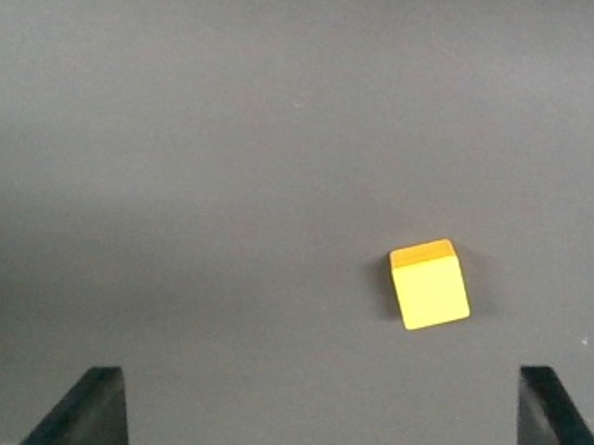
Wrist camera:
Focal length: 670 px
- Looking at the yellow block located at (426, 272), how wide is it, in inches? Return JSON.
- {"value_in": 1.9}
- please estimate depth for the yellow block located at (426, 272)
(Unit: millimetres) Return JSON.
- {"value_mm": 502}
